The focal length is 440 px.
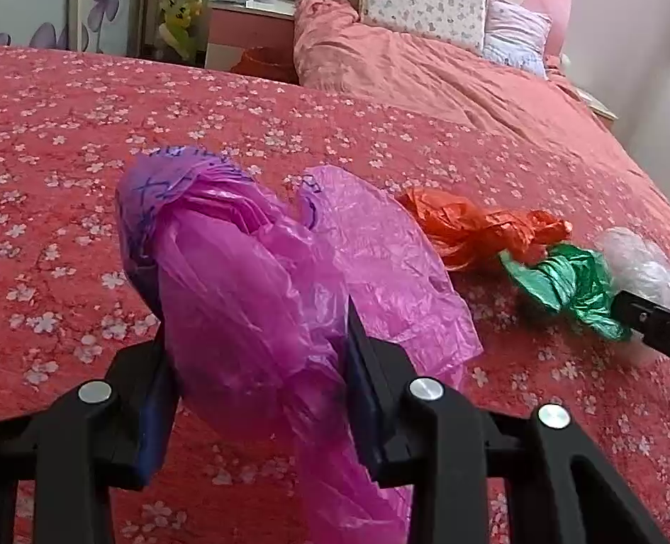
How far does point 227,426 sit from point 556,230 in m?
0.254

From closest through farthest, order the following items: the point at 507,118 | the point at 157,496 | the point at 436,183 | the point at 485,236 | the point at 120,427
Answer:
the point at 120,427 → the point at 157,496 → the point at 485,236 → the point at 436,183 → the point at 507,118

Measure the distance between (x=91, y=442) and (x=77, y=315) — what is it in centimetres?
11.9

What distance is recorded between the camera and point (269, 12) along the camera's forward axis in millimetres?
1669

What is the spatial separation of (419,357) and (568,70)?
9.624 ft

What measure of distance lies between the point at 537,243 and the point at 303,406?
0.719 feet

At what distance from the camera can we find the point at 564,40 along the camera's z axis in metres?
2.091

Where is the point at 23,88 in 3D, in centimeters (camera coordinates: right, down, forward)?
(-25.4, -14.5, 26.9)

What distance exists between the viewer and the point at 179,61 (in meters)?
1.954

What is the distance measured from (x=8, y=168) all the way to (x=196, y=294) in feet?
0.693

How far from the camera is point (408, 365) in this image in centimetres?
9.5

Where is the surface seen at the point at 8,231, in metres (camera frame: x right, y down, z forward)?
(-0.162, -0.014, 0.174)

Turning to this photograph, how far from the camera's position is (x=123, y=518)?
0.116 m

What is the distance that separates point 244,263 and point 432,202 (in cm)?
19.9

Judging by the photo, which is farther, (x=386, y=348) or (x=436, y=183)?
(x=436, y=183)

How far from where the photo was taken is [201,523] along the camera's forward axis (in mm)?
124

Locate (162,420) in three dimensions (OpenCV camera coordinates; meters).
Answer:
(-0.034, 0.032, 0.082)

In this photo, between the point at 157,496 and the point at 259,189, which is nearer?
the point at 259,189

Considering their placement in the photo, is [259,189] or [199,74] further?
[199,74]

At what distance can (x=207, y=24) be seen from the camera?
71.57 inches

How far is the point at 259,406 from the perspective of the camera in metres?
0.093

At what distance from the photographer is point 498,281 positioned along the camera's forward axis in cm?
26.2

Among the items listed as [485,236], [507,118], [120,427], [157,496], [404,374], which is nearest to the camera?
[120,427]
